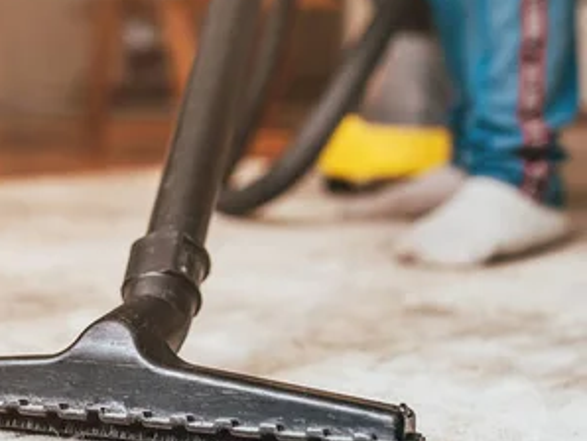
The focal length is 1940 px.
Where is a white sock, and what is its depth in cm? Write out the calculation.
Position in the image: (483, 227)
Edges: (398, 243), (564, 213)
Apparent size = sqrt((564 - 398)^2 + (243 - 213)^2) = 169 px
True size ≈ 14.7 cm
Depth = focal length * true size / apparent size = 1940 * 14.7 / 169 = 168.7 cm
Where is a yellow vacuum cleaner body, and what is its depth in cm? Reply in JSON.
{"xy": [410, 58], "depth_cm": 217.0}
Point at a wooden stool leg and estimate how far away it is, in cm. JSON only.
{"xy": [101, 69], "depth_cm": 406.2}
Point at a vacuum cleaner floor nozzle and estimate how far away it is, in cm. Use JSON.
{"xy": [140, 402], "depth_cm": 113.5}
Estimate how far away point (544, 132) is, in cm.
173.4
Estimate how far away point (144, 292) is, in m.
1.192
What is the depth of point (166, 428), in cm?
113.5
